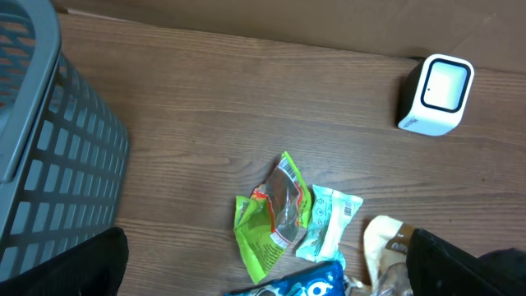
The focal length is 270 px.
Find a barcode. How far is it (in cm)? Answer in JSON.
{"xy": [283, 165], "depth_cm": 43.3}
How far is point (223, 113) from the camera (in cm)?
50.5
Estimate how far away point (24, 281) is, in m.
0.06
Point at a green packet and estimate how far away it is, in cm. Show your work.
Pixel: (273, 213)
Opposite edges: (240, 247), (305, 185)
Apparent span = sqrt((305 - 240)^2 + (247 - 185)^2) = 90 px
Real span: about 14.3 cm
Distance from the camera = focal length * real span / apparent span = 270 * 14.3 / 90 = 42.9 cm
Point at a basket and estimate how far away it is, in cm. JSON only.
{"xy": [64, 148], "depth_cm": 27.2}
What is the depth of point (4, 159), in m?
0.19
